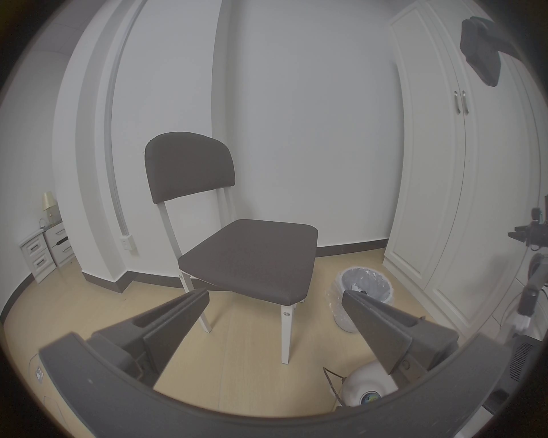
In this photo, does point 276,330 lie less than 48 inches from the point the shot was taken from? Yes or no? Yes.
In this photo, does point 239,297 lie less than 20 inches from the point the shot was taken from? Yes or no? No.
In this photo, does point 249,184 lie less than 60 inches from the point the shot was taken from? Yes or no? Yes.
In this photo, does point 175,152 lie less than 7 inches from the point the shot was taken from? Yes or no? No.
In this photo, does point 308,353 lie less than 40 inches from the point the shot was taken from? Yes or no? Yes.
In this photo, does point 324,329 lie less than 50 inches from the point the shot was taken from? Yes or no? Yes.
